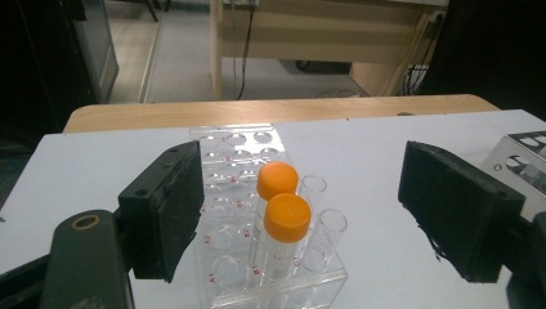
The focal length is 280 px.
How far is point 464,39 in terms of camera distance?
127.1 cm

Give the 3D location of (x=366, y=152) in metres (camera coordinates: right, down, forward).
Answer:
(0.128, -0.002, 0.375)

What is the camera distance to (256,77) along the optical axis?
2074mm

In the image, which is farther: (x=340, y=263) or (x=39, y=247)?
(x=39, y=247)

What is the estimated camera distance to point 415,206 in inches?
3.81

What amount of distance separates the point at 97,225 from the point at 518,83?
1472 millimetres

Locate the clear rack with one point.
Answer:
(258, 256)

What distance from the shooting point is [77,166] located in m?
0.29

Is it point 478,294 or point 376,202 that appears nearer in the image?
point 478,294

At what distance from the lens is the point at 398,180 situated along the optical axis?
0.34m

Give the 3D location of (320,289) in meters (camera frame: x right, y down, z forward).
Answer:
(0.028, 0.078, 0.160)

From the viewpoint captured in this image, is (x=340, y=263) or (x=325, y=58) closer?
(x=340, y=263)

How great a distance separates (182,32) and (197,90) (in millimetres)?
1229

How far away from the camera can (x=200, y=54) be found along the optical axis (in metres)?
2.33

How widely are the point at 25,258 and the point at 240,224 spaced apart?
6.94 inches

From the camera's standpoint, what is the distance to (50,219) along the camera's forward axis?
240 mm

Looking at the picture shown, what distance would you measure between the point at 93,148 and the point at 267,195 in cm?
26.8

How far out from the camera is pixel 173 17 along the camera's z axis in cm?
310.0
